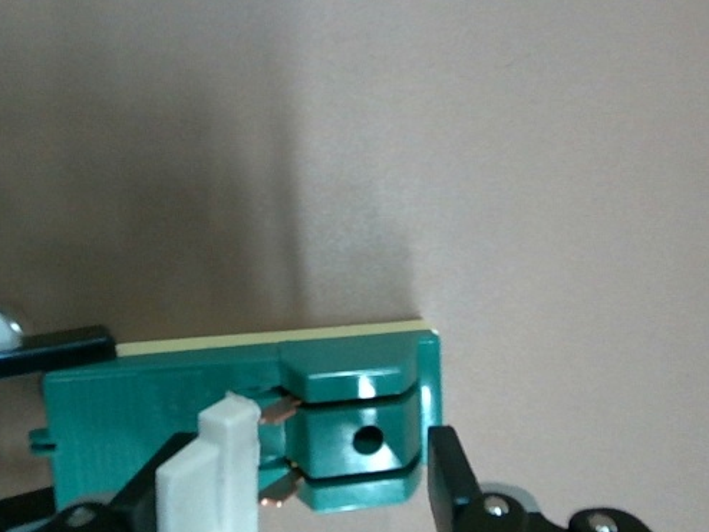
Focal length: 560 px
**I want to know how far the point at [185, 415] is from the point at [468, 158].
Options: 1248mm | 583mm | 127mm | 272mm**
127mm

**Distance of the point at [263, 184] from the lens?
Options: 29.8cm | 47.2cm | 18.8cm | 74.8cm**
18.8cm

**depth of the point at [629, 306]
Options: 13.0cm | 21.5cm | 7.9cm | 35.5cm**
21.5cm

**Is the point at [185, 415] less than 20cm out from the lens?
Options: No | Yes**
Yes

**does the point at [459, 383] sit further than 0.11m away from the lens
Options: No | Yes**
Yes

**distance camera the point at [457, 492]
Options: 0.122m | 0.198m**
0.122m

